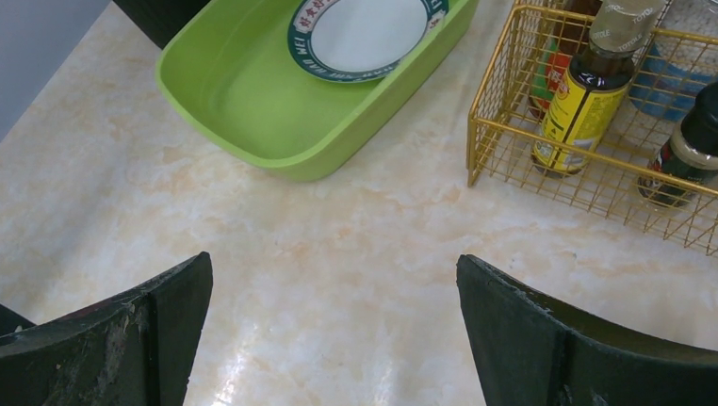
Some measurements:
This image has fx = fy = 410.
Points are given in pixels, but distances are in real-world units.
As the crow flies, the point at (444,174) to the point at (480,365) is 11.9 in.
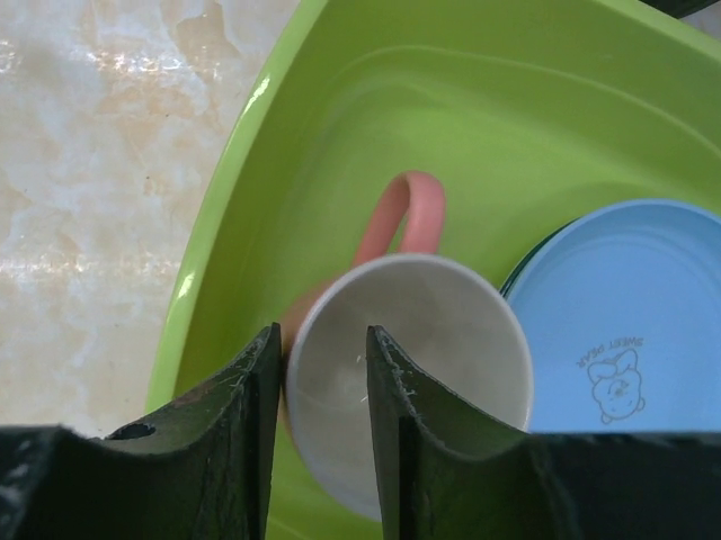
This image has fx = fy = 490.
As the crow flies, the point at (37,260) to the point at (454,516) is 9.1 in.
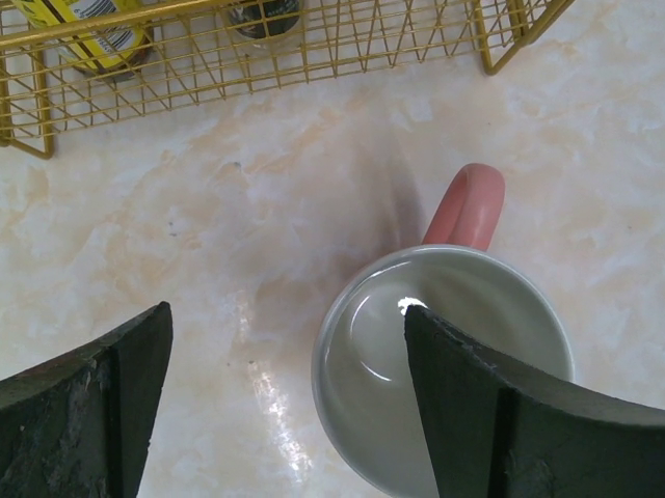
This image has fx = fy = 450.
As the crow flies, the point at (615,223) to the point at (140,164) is 10.3 in.
